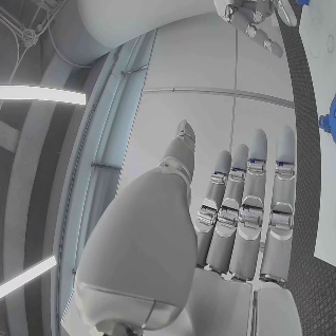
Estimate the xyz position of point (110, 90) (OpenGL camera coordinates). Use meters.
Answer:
(-0.808, 0.878, -1.845)

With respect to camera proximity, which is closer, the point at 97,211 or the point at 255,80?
the point at 255,80

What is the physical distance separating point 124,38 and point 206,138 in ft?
4.454

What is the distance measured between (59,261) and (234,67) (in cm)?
248.0

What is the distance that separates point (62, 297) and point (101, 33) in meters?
2.655

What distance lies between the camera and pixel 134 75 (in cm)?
188.2

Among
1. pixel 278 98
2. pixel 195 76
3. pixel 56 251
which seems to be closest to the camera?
pixel 278 98

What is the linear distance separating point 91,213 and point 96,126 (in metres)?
0.913

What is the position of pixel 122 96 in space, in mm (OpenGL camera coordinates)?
(-632, 806, -1898)

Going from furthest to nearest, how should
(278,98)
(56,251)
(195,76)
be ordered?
(56,251)
(195,76)
(278,98)

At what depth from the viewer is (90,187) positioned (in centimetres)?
176.2

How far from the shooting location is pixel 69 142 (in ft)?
4.997

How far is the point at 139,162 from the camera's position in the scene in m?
1.121

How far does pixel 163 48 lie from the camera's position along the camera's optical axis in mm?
1261

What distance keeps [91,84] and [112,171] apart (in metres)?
0.976

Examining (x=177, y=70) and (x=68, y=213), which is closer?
(x=177, y=70)

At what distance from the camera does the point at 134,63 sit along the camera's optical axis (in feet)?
6.364

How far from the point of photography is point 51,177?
4.926ft

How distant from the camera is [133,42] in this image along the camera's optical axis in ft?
6.532

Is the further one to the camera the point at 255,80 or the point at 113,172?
the point at 113,172

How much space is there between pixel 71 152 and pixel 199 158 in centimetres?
142.0

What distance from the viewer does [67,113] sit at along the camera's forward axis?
1.647 metres

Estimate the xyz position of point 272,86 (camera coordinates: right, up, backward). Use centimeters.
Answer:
(74.3, 49.7, -82.2)
